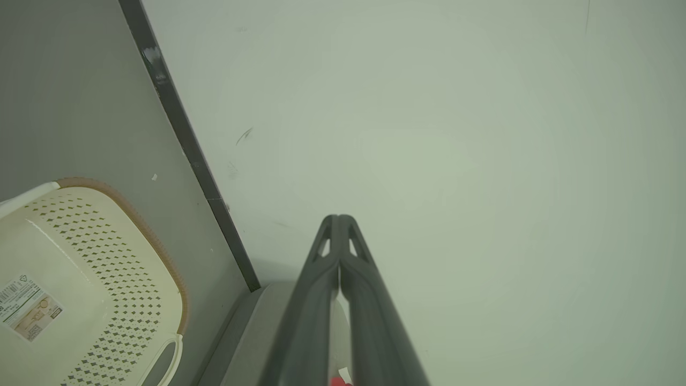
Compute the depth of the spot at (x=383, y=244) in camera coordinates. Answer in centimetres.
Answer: 71.2 cm
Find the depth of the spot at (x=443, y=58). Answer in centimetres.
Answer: 48.6 cm
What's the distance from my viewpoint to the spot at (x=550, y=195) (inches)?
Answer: 22.4 in
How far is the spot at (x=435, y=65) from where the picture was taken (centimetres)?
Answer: 49.5 cm
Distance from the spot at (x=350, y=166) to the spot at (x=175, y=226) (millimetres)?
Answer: 432 mm
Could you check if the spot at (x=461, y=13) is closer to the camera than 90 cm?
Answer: yep
